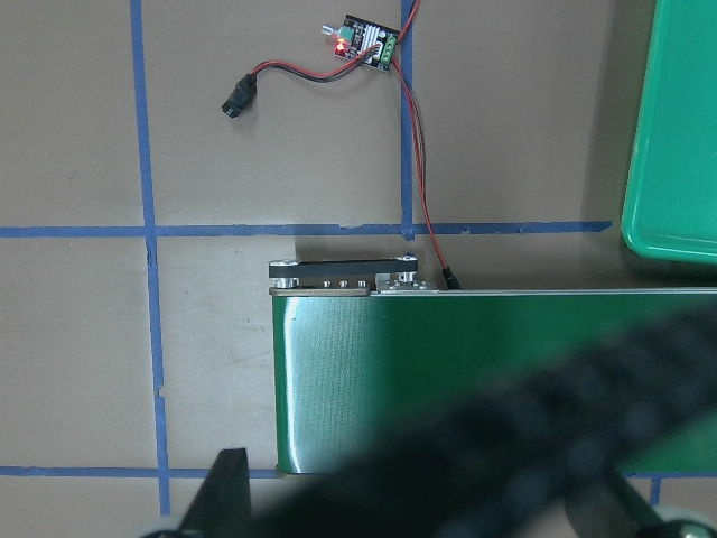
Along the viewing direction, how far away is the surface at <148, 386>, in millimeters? 504
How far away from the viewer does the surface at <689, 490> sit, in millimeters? 502
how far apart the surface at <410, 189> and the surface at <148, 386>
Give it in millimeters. 314
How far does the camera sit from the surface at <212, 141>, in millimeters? 473
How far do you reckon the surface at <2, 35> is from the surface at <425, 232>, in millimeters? 422
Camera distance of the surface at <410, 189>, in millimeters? 474
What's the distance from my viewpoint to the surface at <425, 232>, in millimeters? 479
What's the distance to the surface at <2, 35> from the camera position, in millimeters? 466
